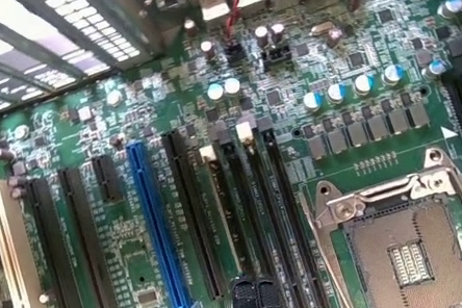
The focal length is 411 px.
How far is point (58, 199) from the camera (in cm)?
23.0
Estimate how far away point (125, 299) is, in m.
0.223
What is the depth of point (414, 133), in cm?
20.4
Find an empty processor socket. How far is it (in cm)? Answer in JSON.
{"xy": [410, 256], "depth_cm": 20.1}
